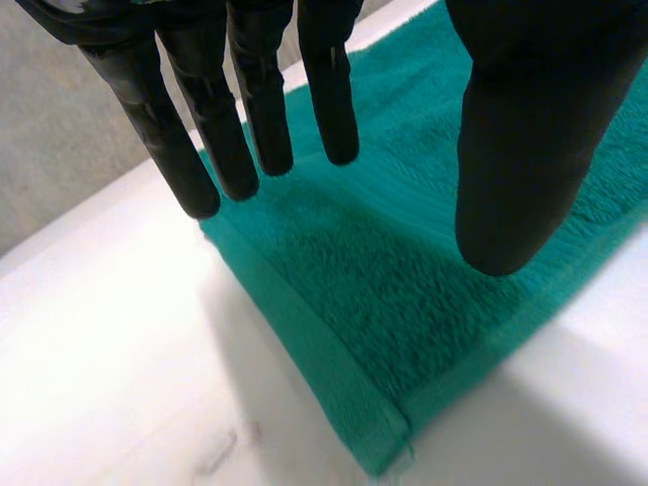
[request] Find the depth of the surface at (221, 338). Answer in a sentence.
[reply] The depth of the surface at (221, 338) is 6.8 inches.
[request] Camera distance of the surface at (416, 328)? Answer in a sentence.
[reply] Along the camera's viewing axis, the surface at (416, 328) is 5.1 inches out.
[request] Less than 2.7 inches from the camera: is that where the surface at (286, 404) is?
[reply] no
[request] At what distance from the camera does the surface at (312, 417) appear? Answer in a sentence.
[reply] The surface at (312, 417) lies at roughly 4.9 inches from the camera.
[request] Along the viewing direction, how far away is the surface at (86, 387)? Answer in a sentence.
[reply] The camera is separated from the surface at (86, 387) by 7.7 inches.
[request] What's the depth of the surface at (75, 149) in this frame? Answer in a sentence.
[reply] In this image, the depth of the surface at (75, 149) is roughly 22.2 inches.
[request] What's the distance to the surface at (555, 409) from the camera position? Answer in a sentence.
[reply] The distance from the camera to the surface at (555, 409) is 3.8 inches.
